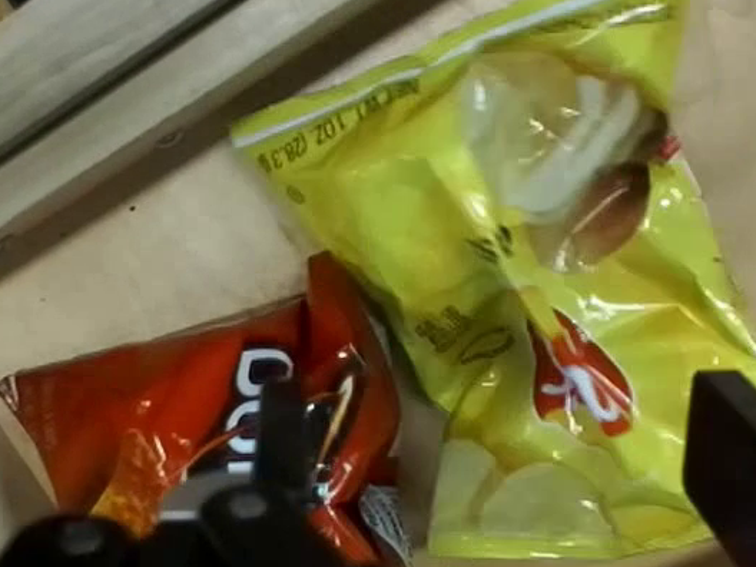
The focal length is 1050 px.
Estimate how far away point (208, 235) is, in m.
0.33
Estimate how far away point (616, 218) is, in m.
0.28
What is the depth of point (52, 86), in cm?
22.1
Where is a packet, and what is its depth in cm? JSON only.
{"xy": [481, 171], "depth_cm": 27.5}
